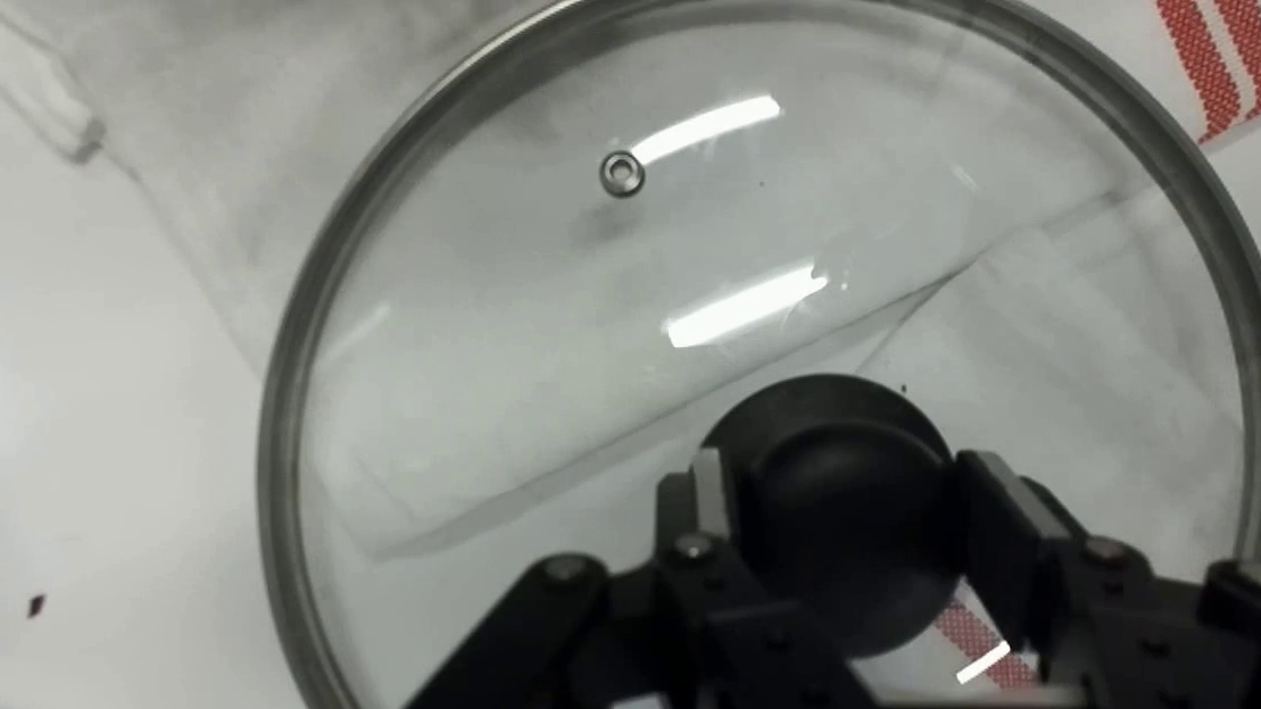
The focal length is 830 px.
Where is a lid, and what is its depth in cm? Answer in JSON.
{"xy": [710, 197], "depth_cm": 21.0}
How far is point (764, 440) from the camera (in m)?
0.161
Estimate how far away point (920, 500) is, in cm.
15.5
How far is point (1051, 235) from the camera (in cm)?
21.5
